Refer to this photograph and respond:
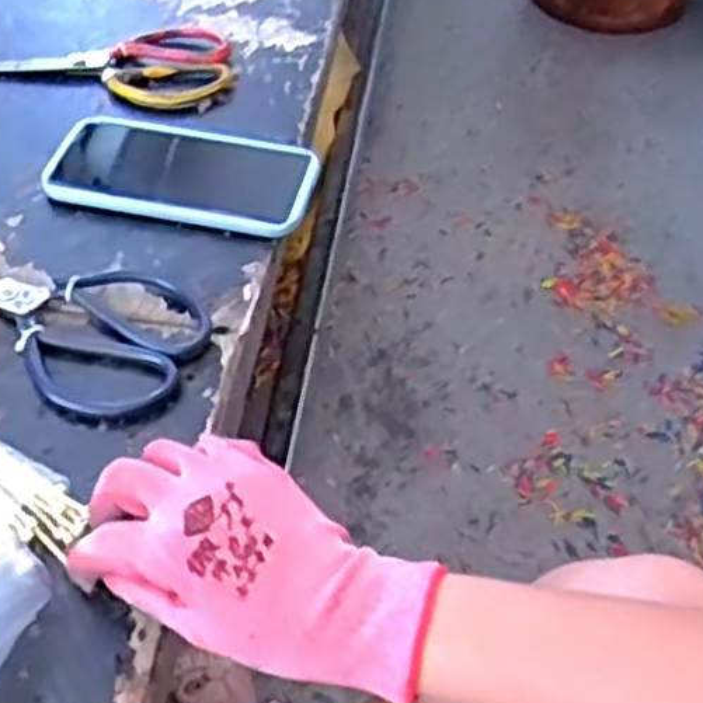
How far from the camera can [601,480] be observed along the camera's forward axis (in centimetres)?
112.4

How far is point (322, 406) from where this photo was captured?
3.874ft

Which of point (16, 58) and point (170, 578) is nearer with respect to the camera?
point (170, 578)

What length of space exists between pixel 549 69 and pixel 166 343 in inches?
48.84

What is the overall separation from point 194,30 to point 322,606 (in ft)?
1.601

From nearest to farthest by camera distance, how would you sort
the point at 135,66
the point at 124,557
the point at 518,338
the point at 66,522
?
the point at 124,557 < the point at 66,522 < the point at 135,66 < the point at 518,338

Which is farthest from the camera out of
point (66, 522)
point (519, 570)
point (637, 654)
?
point (519, 570)

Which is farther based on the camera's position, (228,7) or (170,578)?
(228,7)

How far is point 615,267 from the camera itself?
1327 mm

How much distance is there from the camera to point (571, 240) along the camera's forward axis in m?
1.369

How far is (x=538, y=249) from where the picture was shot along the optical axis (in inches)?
53.50

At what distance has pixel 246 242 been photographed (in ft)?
1.937

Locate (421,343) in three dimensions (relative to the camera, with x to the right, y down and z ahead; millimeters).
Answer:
(91, -13, 1246)

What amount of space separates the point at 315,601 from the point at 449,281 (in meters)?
0.950

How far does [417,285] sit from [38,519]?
87.9 centimetres

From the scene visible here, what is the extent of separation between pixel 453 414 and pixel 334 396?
146 mm

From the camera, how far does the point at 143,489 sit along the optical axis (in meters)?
0.409

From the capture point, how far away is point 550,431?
45.67 inches

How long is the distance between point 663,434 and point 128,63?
0.771 m

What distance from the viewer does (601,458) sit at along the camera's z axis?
1.140 m

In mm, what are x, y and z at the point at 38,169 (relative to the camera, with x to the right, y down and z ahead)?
(-209, -122, 633)

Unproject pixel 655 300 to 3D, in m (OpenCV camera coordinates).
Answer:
(0.410, -0.070, 1.298)

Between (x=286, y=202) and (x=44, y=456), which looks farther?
(x=286, y=202)
